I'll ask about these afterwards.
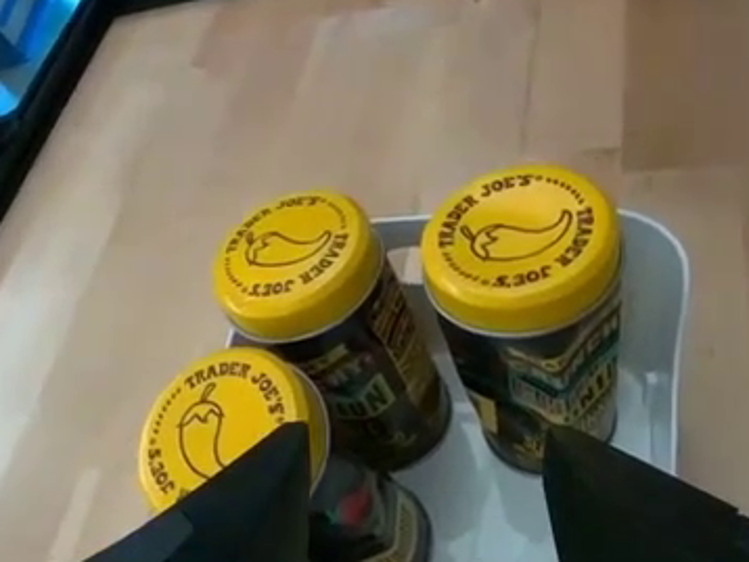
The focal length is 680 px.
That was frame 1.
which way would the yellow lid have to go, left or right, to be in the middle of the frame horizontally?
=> Left
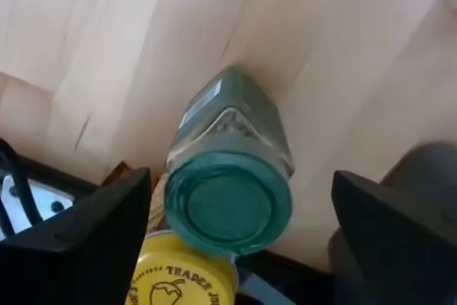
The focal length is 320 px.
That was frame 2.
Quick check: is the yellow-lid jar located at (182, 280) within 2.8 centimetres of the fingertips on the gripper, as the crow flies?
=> No
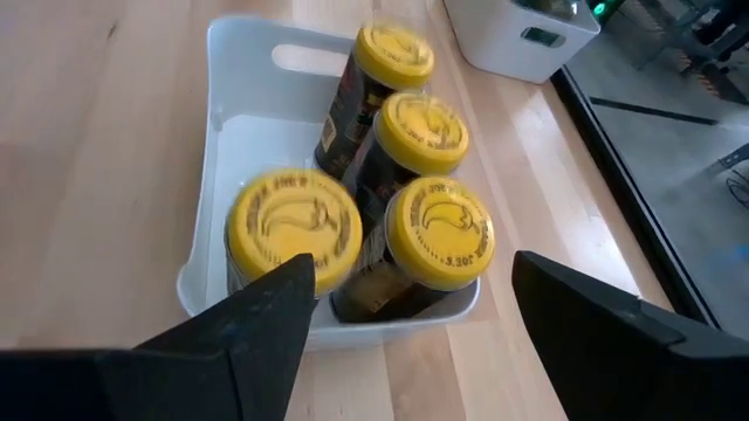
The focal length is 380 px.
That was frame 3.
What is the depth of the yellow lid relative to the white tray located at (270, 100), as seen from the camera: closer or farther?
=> Closer
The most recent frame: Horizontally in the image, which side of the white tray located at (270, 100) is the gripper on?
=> Right
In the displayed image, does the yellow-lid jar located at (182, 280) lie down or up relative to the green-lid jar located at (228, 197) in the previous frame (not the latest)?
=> Down
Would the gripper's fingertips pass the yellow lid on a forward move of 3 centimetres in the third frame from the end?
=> No
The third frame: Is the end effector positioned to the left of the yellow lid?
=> No
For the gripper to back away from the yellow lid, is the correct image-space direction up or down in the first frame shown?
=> Down
